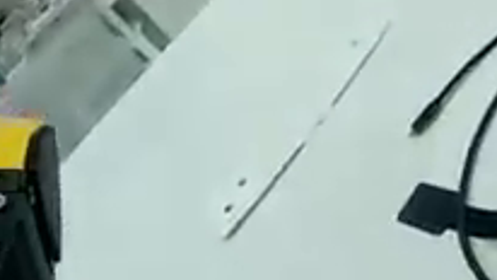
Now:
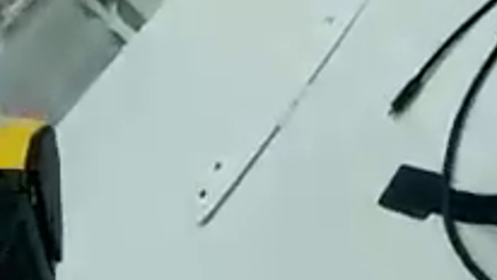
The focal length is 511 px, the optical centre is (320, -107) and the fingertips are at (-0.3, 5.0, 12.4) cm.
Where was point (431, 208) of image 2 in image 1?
[446, 224]
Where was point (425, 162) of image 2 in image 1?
[443, 181]
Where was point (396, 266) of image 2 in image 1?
out of view
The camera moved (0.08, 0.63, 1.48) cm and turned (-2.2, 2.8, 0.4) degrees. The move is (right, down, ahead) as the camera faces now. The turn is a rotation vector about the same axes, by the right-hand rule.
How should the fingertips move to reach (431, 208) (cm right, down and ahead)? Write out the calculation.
In image 1: (446, 224)
Lens distortion: too large to triangulate
Depth by eye ≈ 27.5 cm
Right of the camera ≈ 7.0 cm
Down from the camera ≈ 20.0 cm
Offset = (right, down, depth) - fingertips = (7.0, 20.0, 27.5) - (-0.3, 5.0, 12.4) = (7.3, 15.0, 15.1) cm
Between the fingers? no
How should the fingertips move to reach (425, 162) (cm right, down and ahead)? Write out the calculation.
In image 1: (443, 181)
Lens distortion: too large to triangulate
Depth by eye ≈ 31.0 cm
Right of the camera ≈ 7.2 cm
Down from the camera ≈ 18.4 cm
Offset = (right, down, depth) - fingertips = (7.2, 18.4, 31.0) - (-0.3, 5.0, 12.4) = (7.5, 13.4, 18.6) cm
Between the fingers? no
